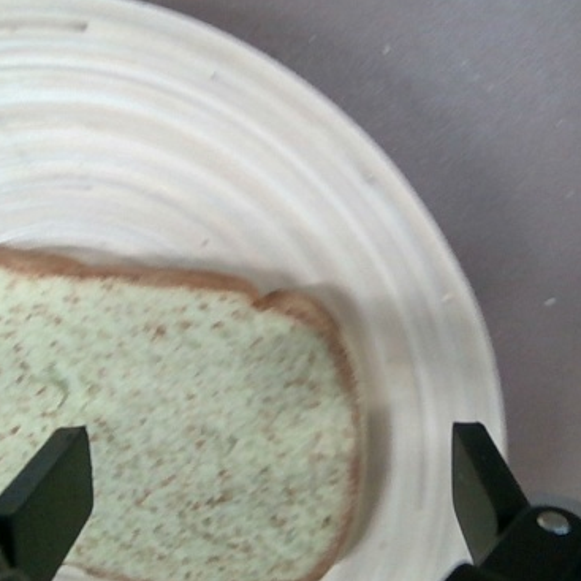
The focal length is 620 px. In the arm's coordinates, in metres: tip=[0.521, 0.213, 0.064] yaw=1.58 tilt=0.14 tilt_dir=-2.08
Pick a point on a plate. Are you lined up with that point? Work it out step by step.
Plate: at (29, 116)
Spot straight below the gripper: (287, 403)
Offset right in the picture ≈ -0.085 m
Offset up in the picture ≈ 0.091 m
Picture right, in the arm's axes = (cos(yaw), sin(yaw)) = (cos(1.58), sin(1.58)) = (-0.009, 1.000)
Picture up, in the arm's axes = (-sin(yaw), cos(yaw)) = (-1.000, -0.009)
Move = offset right × picture right + offset up × picture up = -0.085 × (-0.009, 1.000) + 0.091 × (-1.000, -0.009) = (-0.090, -0.086) m
Target = tip + move = (0.521, 0.213) + (-0.090, -0.086) = (0.431, 0.127) m
Distance to move = √((-0.090)² + (-0.086)²) = 0.124 m
Lined up (within 0.02 m)? 0.124 ≥ 0.02, so no
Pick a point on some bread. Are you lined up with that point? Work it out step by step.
Bread: at (216, 393)
Spot straight below the gripper: (287, 403)
Offset right in the picture ≈ -0.022 m
Offset up in the picture ≈ 0.002 m
Picture right, in the arm's axes = (cos(yaw), sin(yaw)) = (cos(1.58), sin(1.58)) = (-0.009, 1.000)
Picture up, in the arm's axes = (-sin(yaw), cos(yaw)) = (-1.000, -0.009)
Move = offset right × picture right + offset up × picture up = -0.022 × (-0.009, 1.000) + 0.002 × (-1.000, -0.009) = (-0.002, -0.022) m
Target = tip + move = (0.521, 0.213) + (-0.002, -0.022) = (0.519, 0.191) m
Distance to move = √((-0.002)² + (-0.022)²) = 0.022 m
Lined up (within 0.02 m)? 0.022 ≥ 0.02, so no
